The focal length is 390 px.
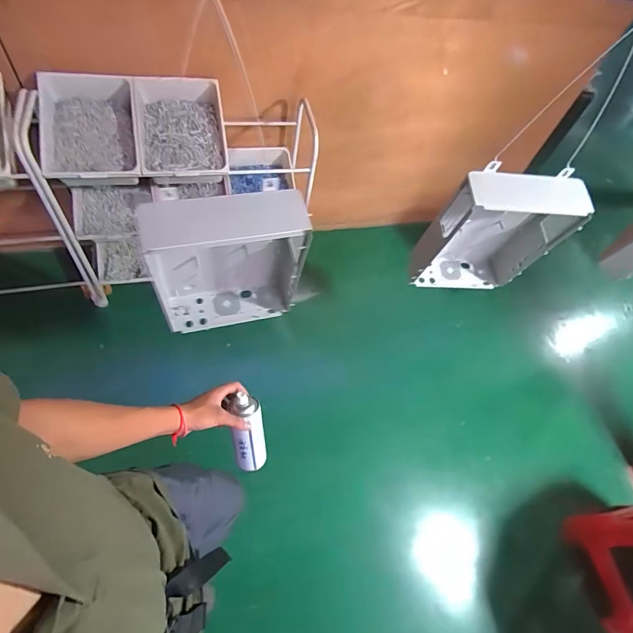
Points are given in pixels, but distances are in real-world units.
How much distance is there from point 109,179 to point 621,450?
249.2 cm

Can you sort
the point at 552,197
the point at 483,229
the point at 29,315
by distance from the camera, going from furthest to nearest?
1. the point at 29,315
2. the point at 483,229
3. the point at 552,197

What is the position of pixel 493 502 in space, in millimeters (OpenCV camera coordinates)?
(699, 734, 1557)

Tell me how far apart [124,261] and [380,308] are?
1.175 metres

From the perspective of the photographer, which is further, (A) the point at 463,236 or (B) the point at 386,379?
(B) the point at 386,379

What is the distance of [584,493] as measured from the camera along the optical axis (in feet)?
5.735

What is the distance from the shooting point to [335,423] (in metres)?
1.691

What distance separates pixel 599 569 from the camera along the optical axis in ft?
4.772

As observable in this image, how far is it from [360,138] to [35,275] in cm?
175.9

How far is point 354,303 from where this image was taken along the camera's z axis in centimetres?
188.7

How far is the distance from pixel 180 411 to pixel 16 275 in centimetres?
184.4

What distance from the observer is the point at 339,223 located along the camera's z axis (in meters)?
2.224

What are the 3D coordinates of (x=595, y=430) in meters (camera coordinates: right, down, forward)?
(1.373, 0.563, 1.942)

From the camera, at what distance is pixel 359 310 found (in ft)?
6.171

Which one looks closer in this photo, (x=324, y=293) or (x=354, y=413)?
(x=354, y=413)

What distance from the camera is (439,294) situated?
6.204 ft

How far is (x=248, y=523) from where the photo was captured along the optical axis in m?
1.463

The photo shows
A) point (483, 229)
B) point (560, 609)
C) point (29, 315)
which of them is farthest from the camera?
point (29, 315)

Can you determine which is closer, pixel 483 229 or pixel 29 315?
pixel 483 229

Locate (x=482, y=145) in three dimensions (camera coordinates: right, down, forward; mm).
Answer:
(835, -860, 1986)

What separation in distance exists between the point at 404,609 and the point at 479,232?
1.267 m

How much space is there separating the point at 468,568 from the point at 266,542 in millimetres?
746

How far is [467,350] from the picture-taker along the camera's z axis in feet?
6.108
